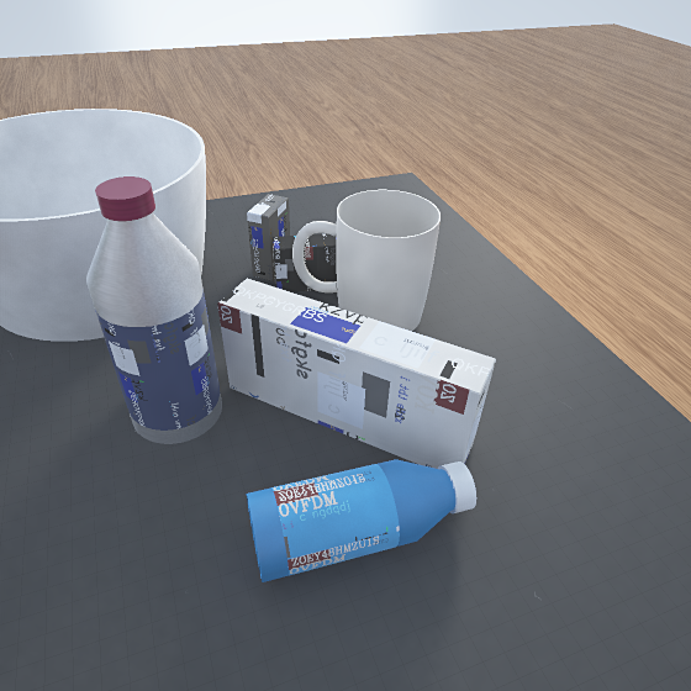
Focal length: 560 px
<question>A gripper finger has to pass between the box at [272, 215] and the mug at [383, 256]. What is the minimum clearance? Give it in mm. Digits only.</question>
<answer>46</answer>
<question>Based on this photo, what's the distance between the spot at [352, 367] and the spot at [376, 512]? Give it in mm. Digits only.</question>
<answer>98</answer>
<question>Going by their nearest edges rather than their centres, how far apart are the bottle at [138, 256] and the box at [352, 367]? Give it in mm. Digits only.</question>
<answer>10</answer>
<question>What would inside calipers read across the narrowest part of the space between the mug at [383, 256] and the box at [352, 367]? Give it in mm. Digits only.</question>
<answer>71</answer>
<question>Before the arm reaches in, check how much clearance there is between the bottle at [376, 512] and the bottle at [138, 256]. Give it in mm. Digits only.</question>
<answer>86</answer>
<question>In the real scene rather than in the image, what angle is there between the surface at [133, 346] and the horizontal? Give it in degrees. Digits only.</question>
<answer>90</answer>
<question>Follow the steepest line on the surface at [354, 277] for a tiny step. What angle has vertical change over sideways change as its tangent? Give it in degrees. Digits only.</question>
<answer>89</answer>
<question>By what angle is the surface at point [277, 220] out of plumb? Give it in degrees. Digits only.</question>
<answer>1</answer>
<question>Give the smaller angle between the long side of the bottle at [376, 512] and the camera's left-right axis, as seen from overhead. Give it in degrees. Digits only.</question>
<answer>17</answer>
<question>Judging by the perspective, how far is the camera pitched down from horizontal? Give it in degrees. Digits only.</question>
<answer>40</answer>
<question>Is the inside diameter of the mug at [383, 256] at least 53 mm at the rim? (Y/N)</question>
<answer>Y.</answer>
